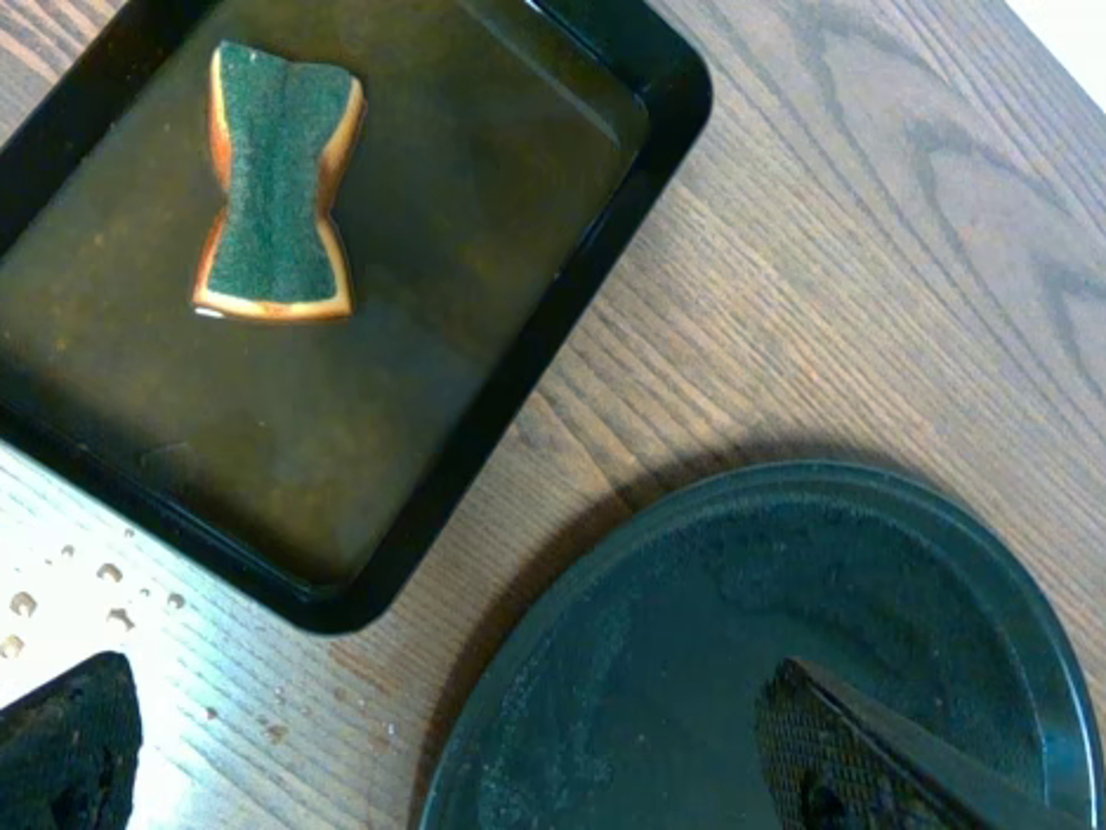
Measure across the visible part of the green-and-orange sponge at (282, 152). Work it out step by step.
Physical size ≈ 9.2 cm
Opposite edges: (272, 320), (288, 61)
Apparent size = sqrt((288 - 272)^2 + (320 - 61)^2) = 259 px
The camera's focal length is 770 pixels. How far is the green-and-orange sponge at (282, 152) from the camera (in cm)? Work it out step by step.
Distance from the camera = focal length * physical size / apparent size = 770 * 9.2 / 259 = 27.4 cm
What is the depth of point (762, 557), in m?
0.35
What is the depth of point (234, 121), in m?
0.27
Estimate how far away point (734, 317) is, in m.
0.35
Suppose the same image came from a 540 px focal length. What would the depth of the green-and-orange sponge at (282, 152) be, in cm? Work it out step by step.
Distance from the camera = focal length * physical size / apparent size = 540 * 9.2 / 259 = 19.2 cm
